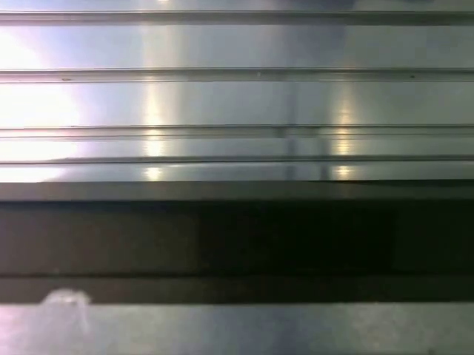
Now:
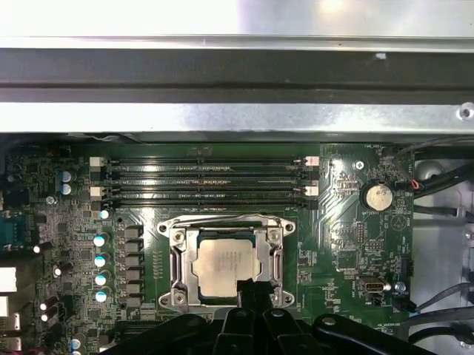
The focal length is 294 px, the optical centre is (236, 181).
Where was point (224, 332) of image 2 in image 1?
on the gripper
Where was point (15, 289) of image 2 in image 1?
out of view
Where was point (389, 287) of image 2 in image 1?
out of view
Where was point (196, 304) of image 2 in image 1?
out of view
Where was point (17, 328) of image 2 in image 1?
out of view
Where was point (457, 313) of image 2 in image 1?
out of view
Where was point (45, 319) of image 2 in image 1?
out of view
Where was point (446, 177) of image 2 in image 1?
out of view
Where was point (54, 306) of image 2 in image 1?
out of view
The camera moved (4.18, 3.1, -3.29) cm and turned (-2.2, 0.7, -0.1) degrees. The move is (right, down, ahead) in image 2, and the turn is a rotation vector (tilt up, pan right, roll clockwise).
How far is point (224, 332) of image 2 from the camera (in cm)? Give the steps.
Same point in image 1: it moves with the camera, so can't triangulate
Depth ≈ 9.8 cm
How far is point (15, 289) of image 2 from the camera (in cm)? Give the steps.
Same point in image 1: out of view, so can't triangulate
Depth ≈ 19.2 cm
